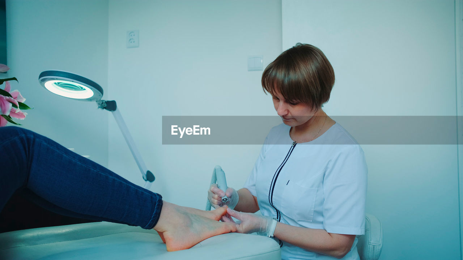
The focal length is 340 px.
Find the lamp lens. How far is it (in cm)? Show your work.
Location: (69, 89)
Edge pixels: (44, 84), (93, 94)
Size in the image = √((93 - 44)² + (94 - 84)²) = 50 px
Actual size ≈ 18.2 cm
Depth = focal length · actual size / size in the image = 340 · 18.2 / 50 = 123.8 cm
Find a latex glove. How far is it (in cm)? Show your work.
Location: (253, 223)
Edge pixels: (226, 212), (274, 229)
Size in the image = √((274 - 226)² + (229 - 212)²) = 51 px
Actual size ≈ 15.0 cm
Depth = focal length · actual size / size in the image = 340 · 15.0 / 51 = 100.0 cm
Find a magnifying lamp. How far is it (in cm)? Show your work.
Location: (92, 94)
Edge pixels: (46, 70), (154, 177)
Size in the image = √((154 - 46)² + (177 - 70)²) = 152 px
Actual size ≈ 55.9 cm
Depth = focal length · actual size / size in the image = 340 · 55.9 / 152 = 125.0 cm
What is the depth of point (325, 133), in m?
1.11
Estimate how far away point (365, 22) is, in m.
1.52
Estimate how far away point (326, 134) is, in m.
1.10
